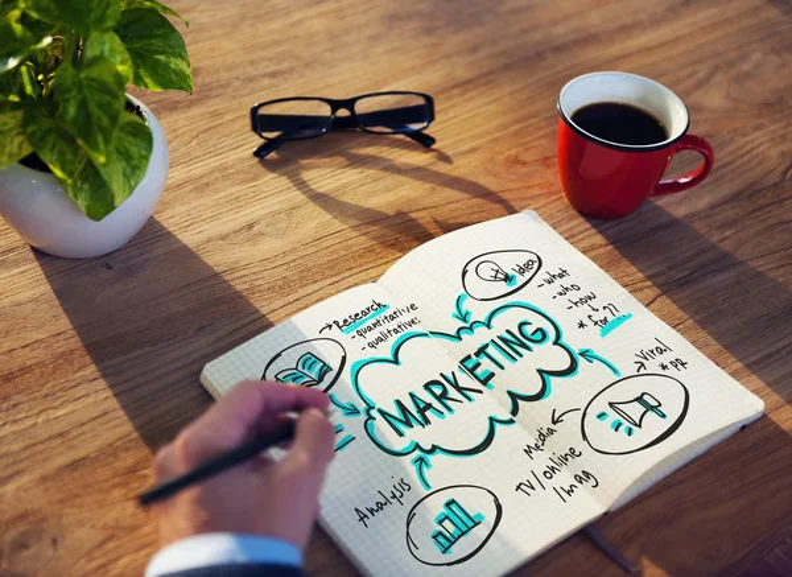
Q: Any idea how wide the red coffee mug is? Reply in plain English.
A: Just about 10.1 cm.
Q: Any idea how wide the black pen is? Reply in plain English.
A: Just about 0.8 cm.
Q: What's farther from the viewpoint: the eyeglasses or the black pen? Reply in plain English.
A: The eyeglasses is more distant.
Q: The length of the eyeglasses is what? Reply in plain English.
A: It's 14.5 cm long.
Q: What is the depth value of the red coffee mug? Reply in plain English.
A: Roughly 89.5 cm from the viewpoint.
